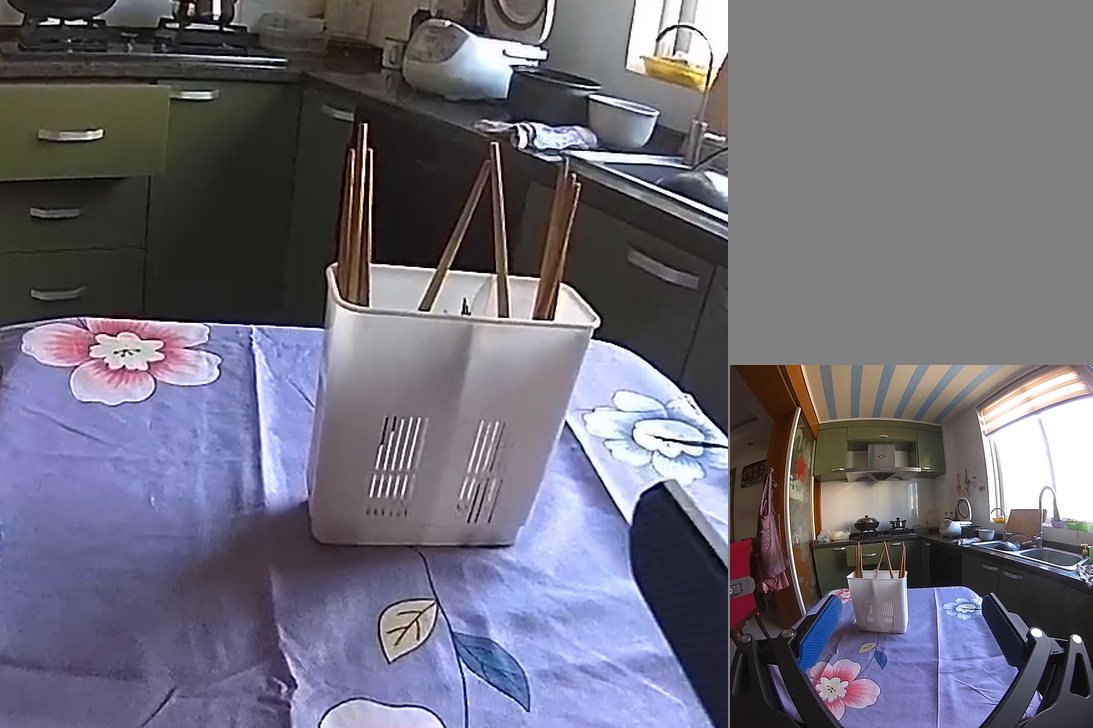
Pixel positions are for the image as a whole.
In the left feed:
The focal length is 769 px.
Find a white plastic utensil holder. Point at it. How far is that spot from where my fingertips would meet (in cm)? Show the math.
Where the fingertips would meet: pixel (313, 479), depth: about 13.1 cm
White plastic utensil holder: pixel (453, 402), depth: about 39.8 cm
Forward = object depth - fingertip depth = 39.8 - 13.1 = 26.7 cm
Right of the fingertips: about 7.3 cm
Down from the fingertips: about 3.0 cm
Total distance = sqrt(forward^2 + right^2 + down^2) = sqrt(26.7^2 + 7.3^2 + 3.0^2) = 27.8 cm
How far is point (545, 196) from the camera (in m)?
1.24
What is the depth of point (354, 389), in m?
0.39
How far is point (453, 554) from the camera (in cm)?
43.8
